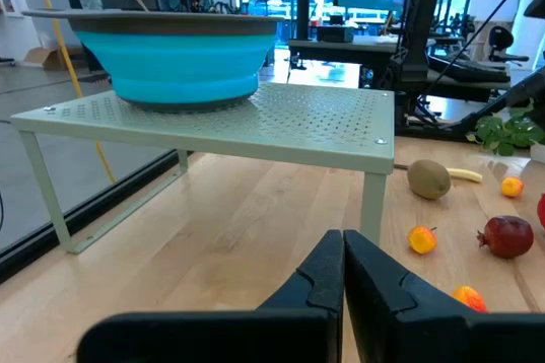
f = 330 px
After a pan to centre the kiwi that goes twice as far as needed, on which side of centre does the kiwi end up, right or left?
left
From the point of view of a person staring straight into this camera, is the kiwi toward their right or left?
left
